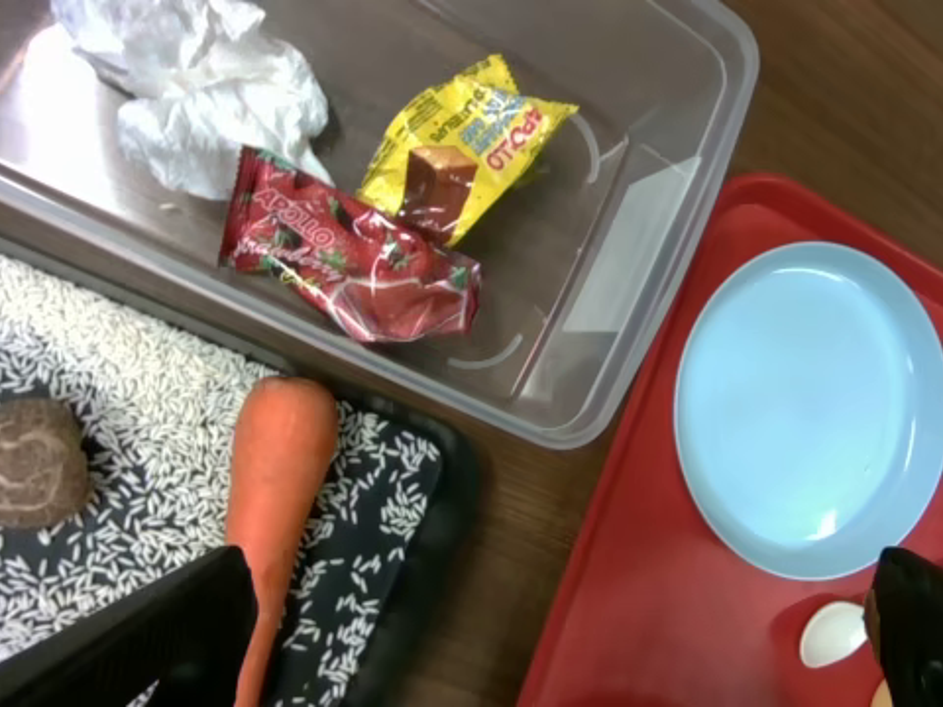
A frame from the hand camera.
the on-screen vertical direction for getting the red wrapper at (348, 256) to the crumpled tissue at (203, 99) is up
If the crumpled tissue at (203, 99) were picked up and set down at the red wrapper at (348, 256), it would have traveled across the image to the right.
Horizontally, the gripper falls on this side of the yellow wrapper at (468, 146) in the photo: right
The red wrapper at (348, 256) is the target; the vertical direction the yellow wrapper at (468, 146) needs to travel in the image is down.
